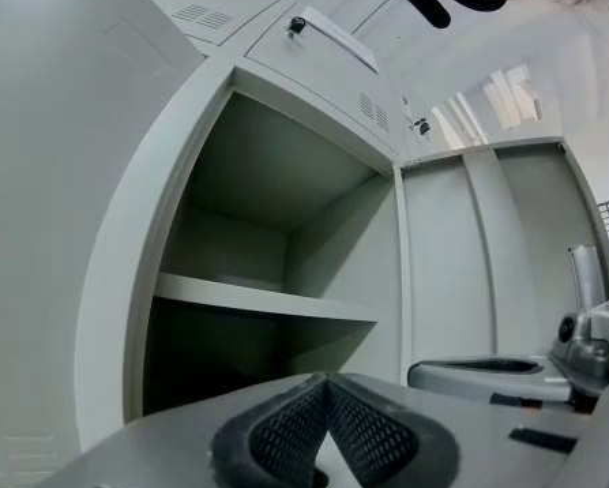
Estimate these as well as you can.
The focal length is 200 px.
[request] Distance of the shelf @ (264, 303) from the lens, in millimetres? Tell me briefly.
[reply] The range from the camera to the shelf @ (264, 303) is 188 mm.
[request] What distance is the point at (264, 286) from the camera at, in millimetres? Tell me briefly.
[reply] The point at (264, 286) has a depth from the camera of 545 mm.
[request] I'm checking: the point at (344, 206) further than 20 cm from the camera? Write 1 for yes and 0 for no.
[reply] 1
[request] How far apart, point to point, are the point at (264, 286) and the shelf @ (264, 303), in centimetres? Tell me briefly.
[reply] The actual distance between the point at (264, 286) and the shelf @ (264, 303) is close to 36.8 cm.
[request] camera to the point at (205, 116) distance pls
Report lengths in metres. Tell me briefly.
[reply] In this image, the depth of the point at (205, 116) is roughly 0.159 m.
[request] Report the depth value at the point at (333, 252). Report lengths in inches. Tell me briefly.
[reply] The point at (333, 252) is at a depth of 15.7 in.
